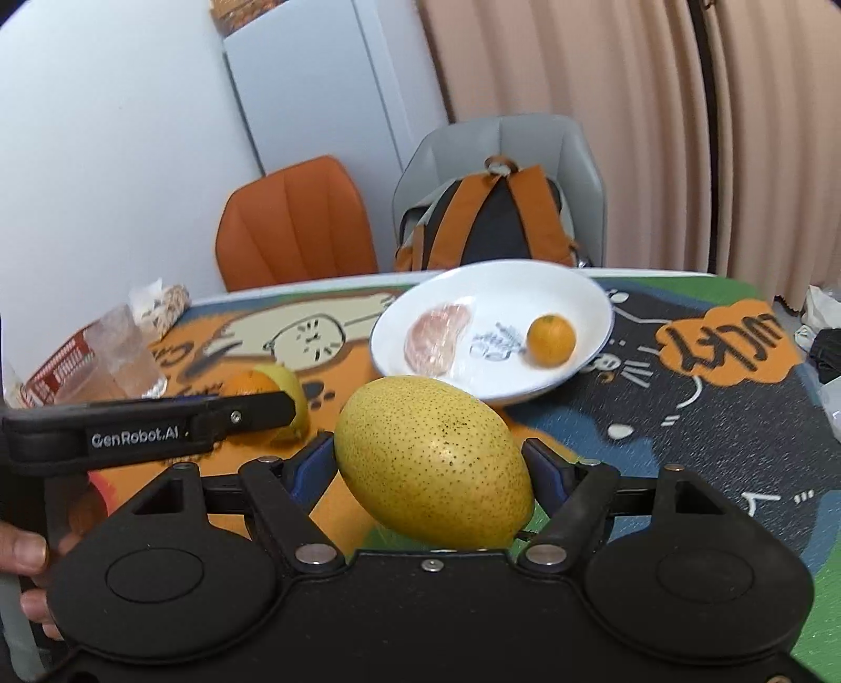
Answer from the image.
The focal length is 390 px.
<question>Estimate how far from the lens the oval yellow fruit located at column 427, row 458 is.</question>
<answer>about 10.4 cm</answer>
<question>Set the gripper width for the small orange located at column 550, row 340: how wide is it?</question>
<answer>about 3.8 cm</answer>
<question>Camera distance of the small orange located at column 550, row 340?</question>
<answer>about 28.5 cm</answer>
